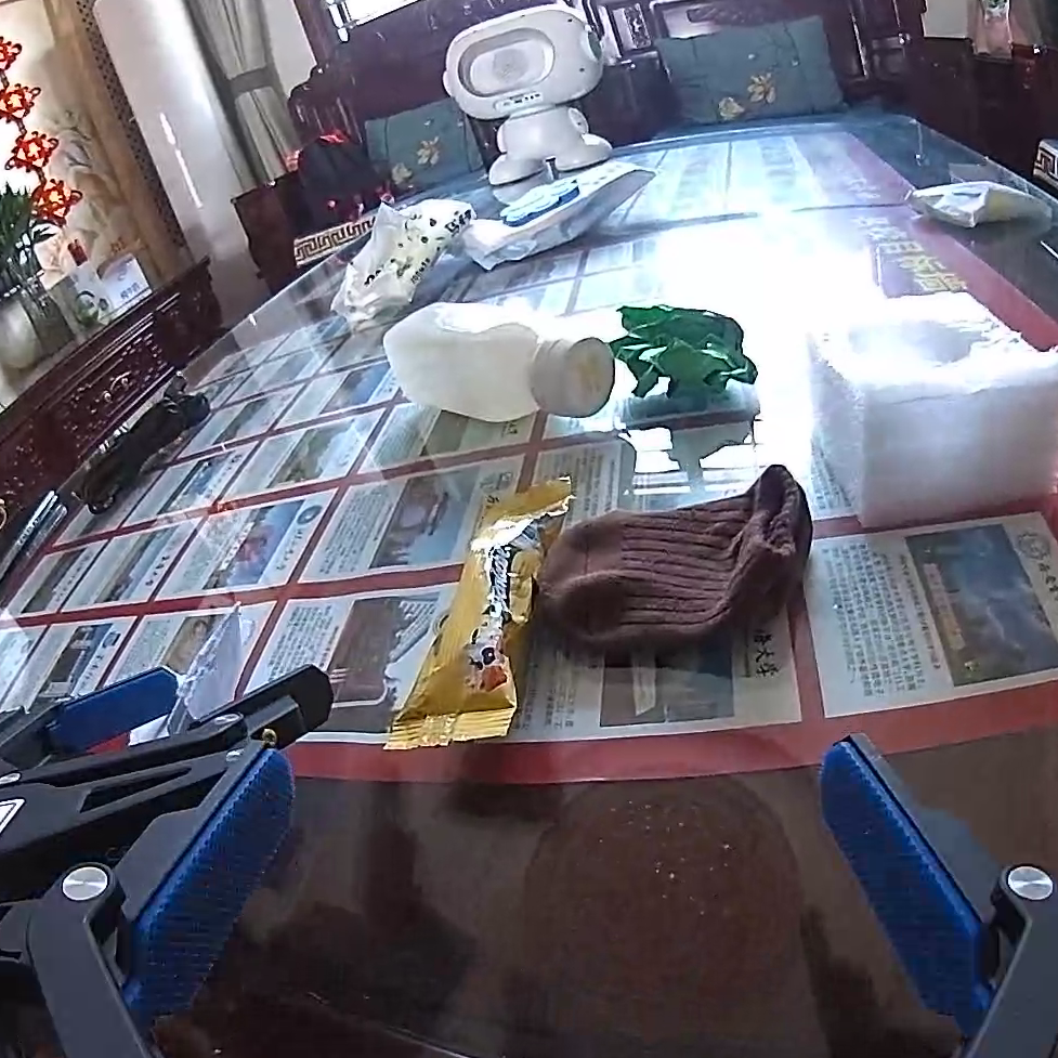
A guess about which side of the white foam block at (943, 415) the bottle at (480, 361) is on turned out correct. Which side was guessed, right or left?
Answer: left
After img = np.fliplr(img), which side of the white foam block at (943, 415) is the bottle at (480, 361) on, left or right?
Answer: right
